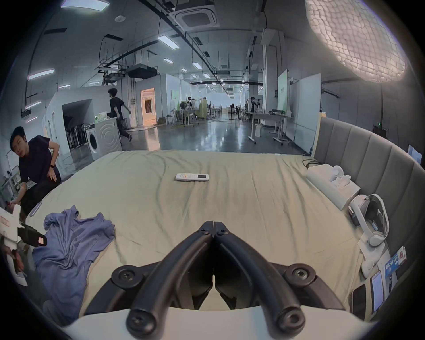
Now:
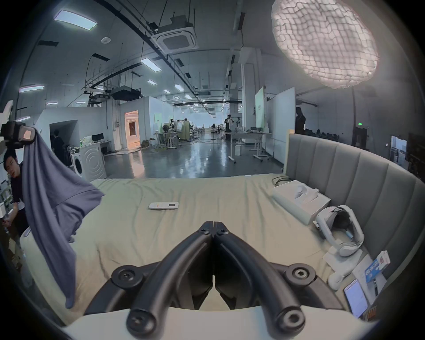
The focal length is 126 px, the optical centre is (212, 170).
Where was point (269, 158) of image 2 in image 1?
[290, 143]
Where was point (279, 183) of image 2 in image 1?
[309, 165]
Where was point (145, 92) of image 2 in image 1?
[162, 70]
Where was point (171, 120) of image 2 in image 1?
[189, 98]
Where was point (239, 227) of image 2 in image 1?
[280, 205]
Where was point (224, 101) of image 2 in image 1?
[243, 82]
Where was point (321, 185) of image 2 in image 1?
[353, 173]
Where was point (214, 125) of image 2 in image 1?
[232, 105]
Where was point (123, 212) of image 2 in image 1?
[143, 184]
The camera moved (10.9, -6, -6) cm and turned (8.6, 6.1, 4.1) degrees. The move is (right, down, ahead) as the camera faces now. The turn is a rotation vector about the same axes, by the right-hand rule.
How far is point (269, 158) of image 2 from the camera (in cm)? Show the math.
Match in image 1: (290, 143)
Lens distortion: too large to triangulate
Depth ≈ 342.8 cm
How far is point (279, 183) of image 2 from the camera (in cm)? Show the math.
Match in image 1: (309, 165)
Lens distortion: too large to triangulate
Depth ≈ 83.2 cm
